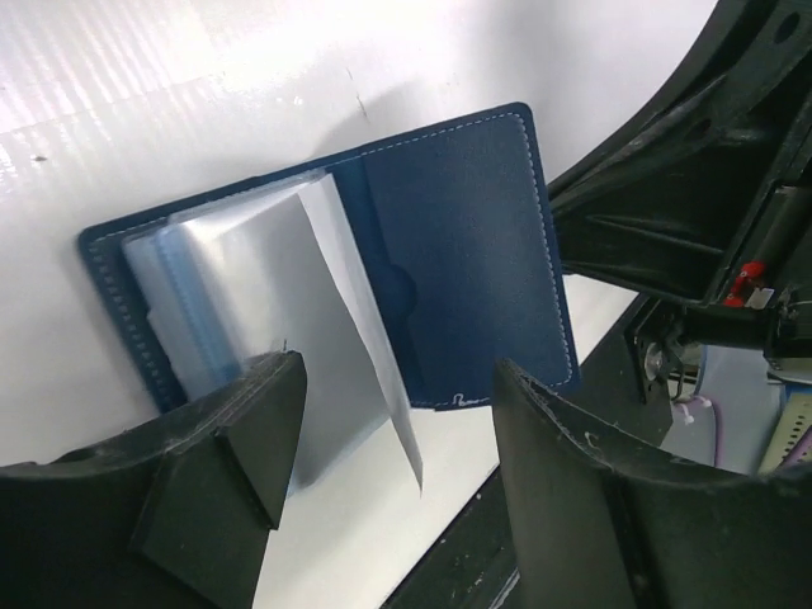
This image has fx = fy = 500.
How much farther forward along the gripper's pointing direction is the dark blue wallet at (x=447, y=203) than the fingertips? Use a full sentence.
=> Along the tool axis, the dark blue wallet at (x=447, y=203) sits beyond the tool tip by 0.053 m.
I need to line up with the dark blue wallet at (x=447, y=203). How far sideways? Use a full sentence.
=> The arm's lateral step to align the jaws with the dark blue wallet at (x=447, y=203) is 0.016 m right.
